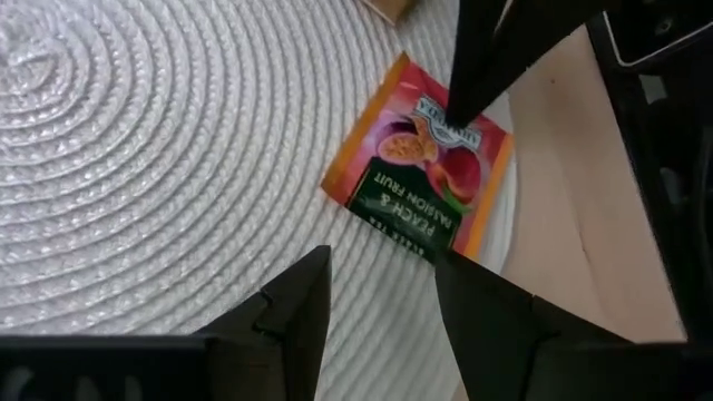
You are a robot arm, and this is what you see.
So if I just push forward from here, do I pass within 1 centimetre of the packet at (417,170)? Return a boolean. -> False
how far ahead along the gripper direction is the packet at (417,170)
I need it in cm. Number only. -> 4.7
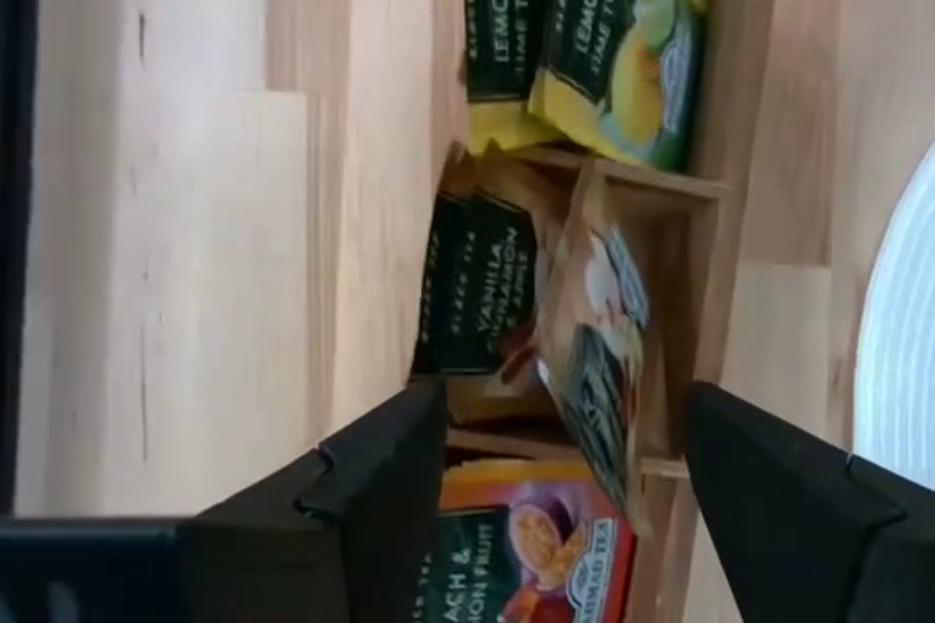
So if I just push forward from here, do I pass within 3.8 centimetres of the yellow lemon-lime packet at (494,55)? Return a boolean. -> False
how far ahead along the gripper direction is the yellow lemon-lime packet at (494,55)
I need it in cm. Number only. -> 5.0
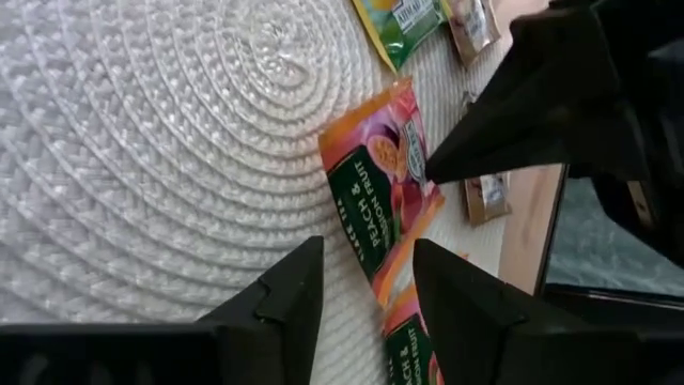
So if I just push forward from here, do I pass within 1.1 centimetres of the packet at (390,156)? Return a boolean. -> False
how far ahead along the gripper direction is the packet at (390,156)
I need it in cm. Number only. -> 4.2
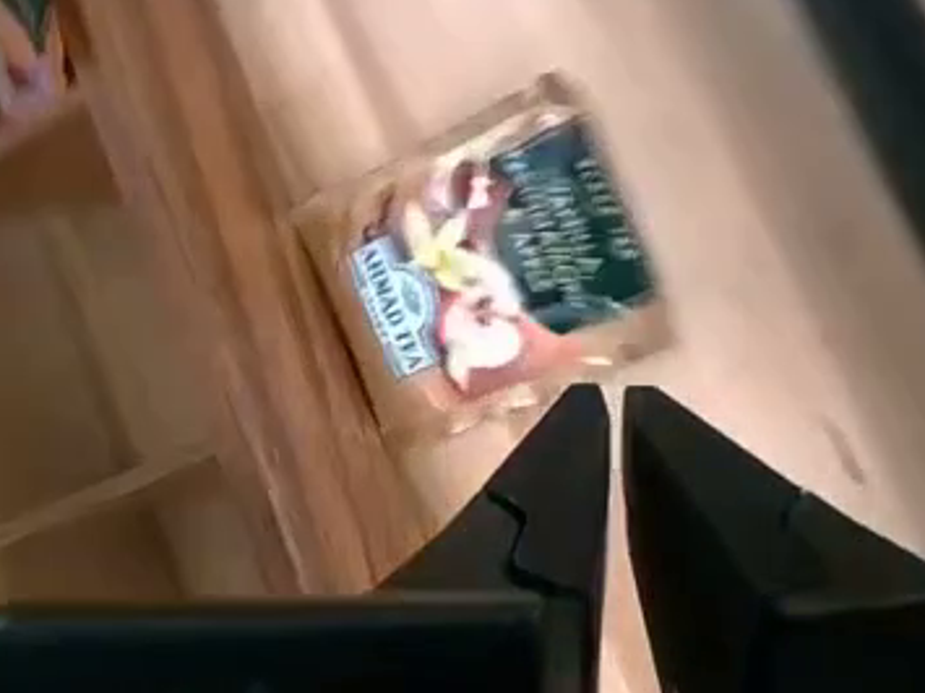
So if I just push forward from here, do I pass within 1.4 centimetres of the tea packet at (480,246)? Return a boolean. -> False
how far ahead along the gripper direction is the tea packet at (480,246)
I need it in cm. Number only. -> 9.0
